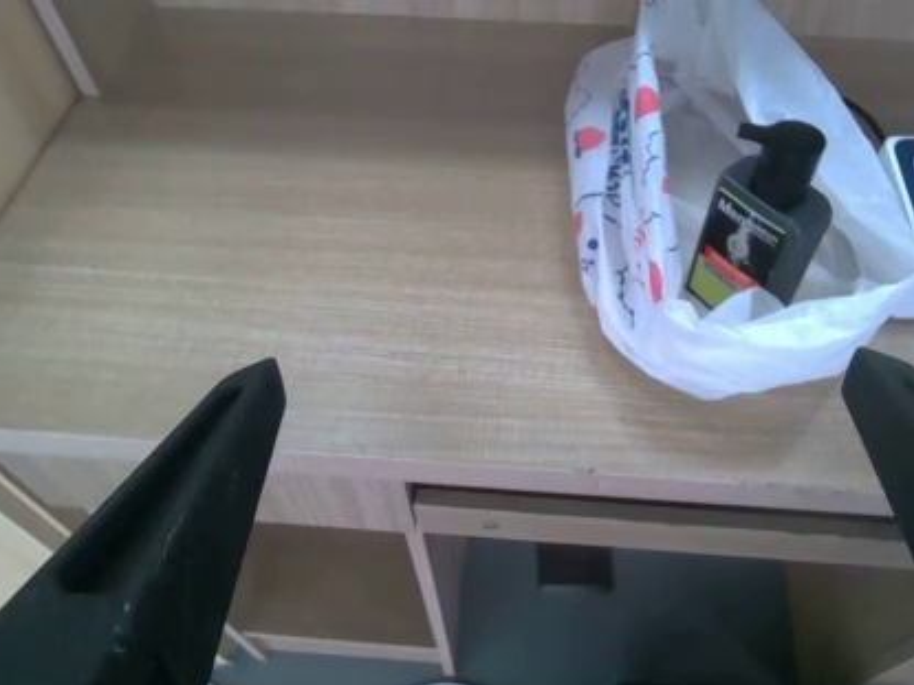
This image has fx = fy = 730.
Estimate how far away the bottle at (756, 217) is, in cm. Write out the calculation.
Physical span ≈ 6.3 cm
Opposite edges: (710, 202), (821, 239)
Span in pixels = sqrt((821 - 710)^2 + (239 - 202)^2) = 117 px
Depth = focal length * physical span / span in pixels = 730 * 6.3 / 117 = 39.3 cm
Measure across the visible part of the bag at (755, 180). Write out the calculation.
Physical span ≈ 19.9 cm
Opposite edges: (582, 272), (858, 126)
Span in pixels = sqrt((858 - 582)^2 + (272 - 126)^2) = 312 px
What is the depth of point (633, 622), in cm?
101.8
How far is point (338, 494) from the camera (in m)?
0.48
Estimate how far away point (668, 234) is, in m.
0.41
